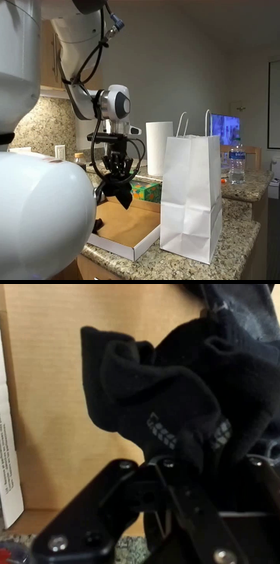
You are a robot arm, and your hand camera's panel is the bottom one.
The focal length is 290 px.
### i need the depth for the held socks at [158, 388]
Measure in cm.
13.6 cm or so.

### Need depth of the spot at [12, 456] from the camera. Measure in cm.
33.4 cm, roughly.

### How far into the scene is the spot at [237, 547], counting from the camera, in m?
Estimated at 0.071 m.

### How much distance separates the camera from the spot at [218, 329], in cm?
That's 13.4 cm.

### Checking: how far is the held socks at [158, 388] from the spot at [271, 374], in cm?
I'd say 5.3 cm.

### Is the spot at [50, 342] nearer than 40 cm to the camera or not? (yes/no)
Yes.

